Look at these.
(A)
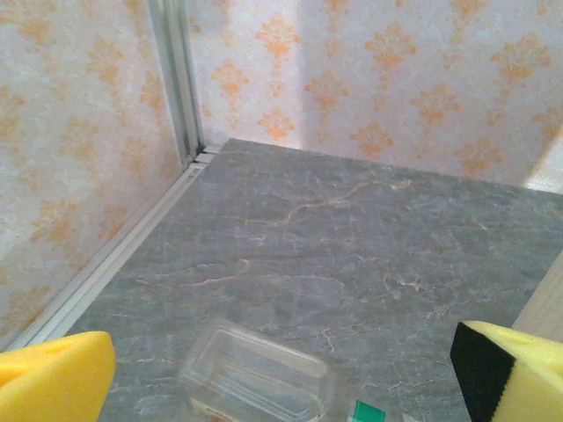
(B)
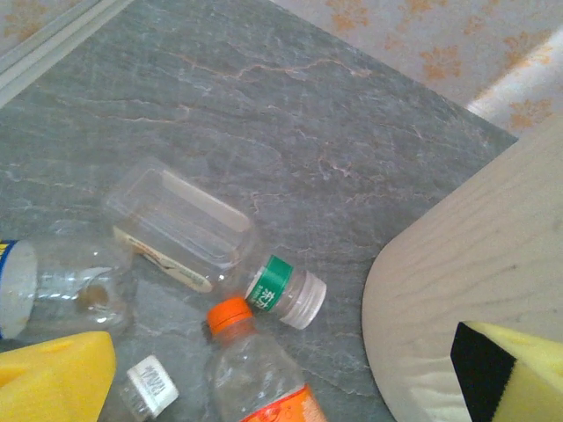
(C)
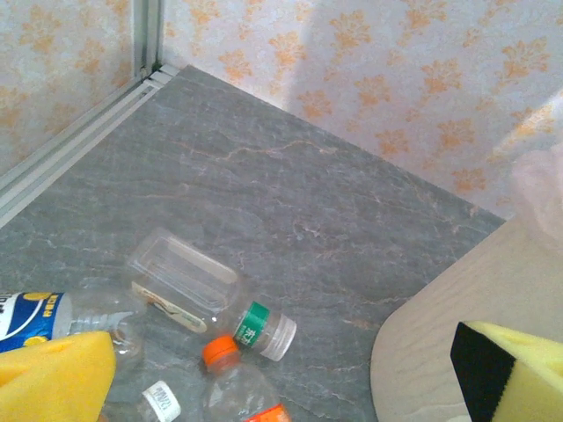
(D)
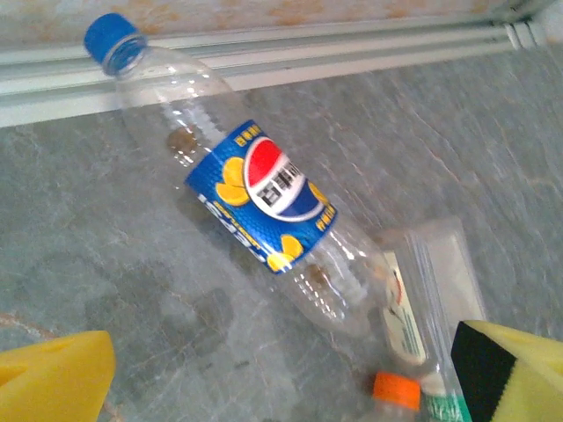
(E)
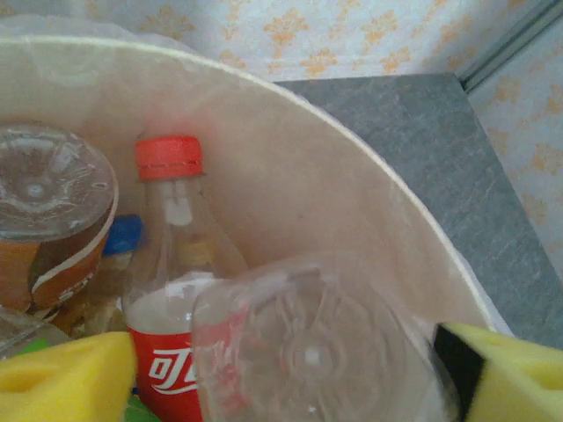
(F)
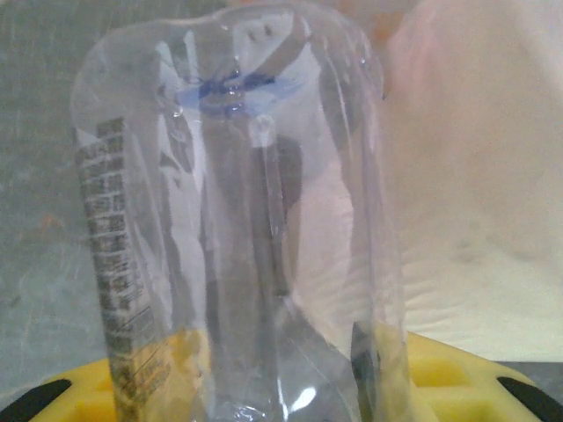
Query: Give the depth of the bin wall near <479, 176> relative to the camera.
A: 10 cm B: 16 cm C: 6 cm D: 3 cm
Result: B
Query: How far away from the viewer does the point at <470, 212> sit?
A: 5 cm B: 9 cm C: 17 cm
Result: C
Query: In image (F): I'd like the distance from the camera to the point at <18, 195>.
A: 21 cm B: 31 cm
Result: B
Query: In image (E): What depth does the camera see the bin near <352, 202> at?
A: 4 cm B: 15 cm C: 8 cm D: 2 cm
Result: B
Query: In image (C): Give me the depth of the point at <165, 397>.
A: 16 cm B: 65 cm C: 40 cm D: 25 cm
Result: D
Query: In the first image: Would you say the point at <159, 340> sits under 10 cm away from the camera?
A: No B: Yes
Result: A
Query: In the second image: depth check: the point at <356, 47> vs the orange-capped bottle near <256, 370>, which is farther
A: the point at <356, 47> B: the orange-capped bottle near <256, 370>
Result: A
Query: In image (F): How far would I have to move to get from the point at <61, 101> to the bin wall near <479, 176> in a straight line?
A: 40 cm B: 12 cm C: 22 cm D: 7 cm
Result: A
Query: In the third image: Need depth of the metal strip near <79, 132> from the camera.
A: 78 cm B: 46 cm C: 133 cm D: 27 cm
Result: B
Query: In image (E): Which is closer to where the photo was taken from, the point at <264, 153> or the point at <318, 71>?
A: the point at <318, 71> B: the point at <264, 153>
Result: B
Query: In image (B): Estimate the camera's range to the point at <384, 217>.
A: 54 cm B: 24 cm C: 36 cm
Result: C
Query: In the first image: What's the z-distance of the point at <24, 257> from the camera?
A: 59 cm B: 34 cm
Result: B
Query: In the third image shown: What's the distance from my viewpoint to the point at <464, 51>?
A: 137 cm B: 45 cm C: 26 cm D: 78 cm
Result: B
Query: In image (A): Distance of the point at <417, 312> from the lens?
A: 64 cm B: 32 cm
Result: B
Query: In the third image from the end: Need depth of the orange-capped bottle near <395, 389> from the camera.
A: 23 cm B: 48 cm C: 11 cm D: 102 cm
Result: A
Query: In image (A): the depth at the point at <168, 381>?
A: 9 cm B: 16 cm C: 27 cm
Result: C
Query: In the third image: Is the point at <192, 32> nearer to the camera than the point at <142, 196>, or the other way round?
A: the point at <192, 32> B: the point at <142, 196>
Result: B
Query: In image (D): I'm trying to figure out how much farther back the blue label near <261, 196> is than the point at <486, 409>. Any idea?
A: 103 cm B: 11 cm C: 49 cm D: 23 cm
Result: B
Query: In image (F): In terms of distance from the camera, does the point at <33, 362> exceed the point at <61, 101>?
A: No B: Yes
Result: A
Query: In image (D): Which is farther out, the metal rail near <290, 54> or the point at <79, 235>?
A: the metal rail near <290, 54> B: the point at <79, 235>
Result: A
